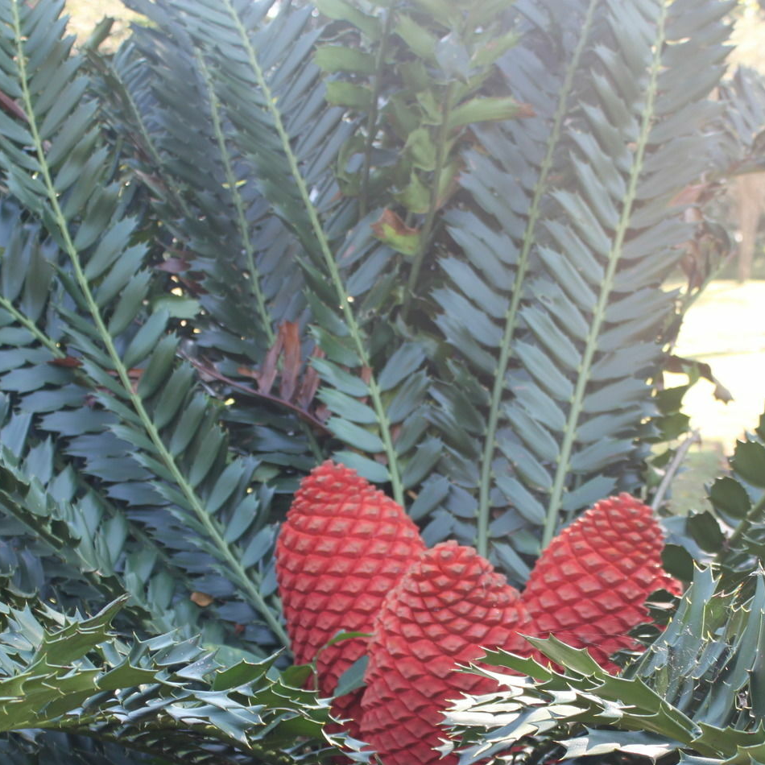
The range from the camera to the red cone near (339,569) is 2.16 m.
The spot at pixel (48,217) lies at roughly 2.24 m from the camera.
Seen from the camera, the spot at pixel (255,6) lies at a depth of 2.29 m.
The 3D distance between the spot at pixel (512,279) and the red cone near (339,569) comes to 0.46 m.
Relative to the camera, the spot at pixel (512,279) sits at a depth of 2.27 m.
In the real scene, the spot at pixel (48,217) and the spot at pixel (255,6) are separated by 0.40 m, point to point.
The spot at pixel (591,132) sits 2.26 m from the camera.
